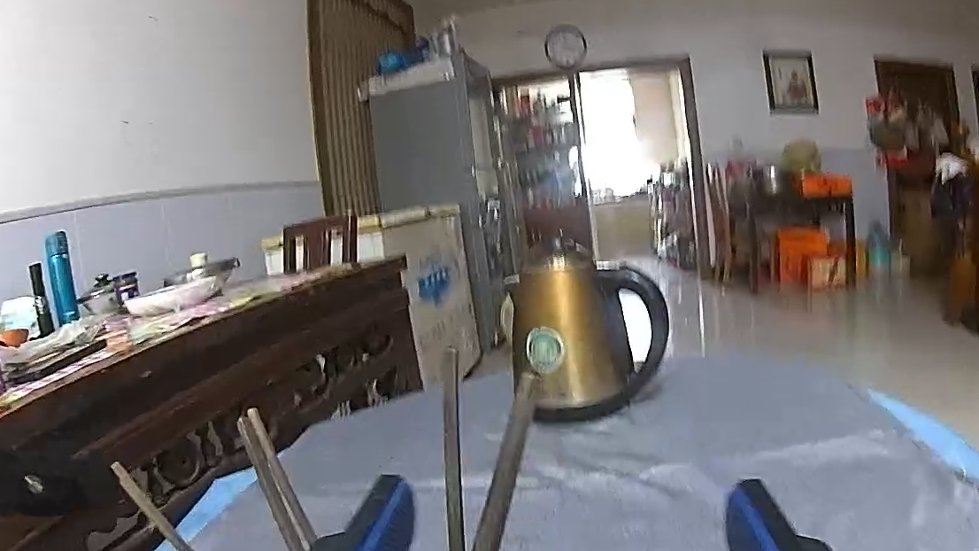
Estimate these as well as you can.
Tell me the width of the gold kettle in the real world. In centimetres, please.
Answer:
Approximately 19.8 centimeters.
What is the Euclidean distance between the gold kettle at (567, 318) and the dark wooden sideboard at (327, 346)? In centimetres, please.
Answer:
approx 44.2 centimeters
